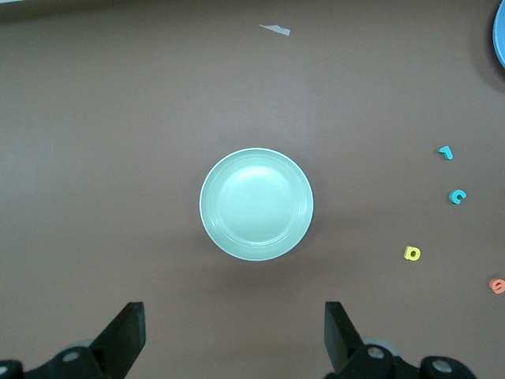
Edge to edge, how wide is the green plate located at column 256, row 200? Report lengths in centimetres. A rough figure will do. Spell it out.
Twenty centimetres.
Checking: how far is the green plate located at column 256, row 200 from my camera right now? Report lengths in centimetres. A rough figure will do. Spell it out.
Fifty-four centimetres.
